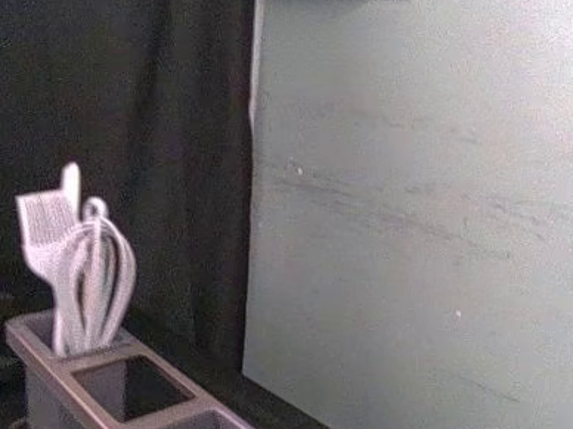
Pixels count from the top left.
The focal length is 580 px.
In camera coordinates, the dark curtain at (x=52, y=61) has a depth of 871 millimeters.
The depth of pixel (x=142, y=111) is 958 millimeters.
In this image, the depth of pixel (x=556, y=193) is roughly 680 millimeters.
The distance between the lens and pixel (x=316, y=332) is 987 millimeters.
Seen from the camera, pixel (x=108, y=53) lies at a depth of 907 millimeters.
Compared with pixel (x=545, y=42), pixel (x=112, y=39) is farther from the lens by 235 millimeters.
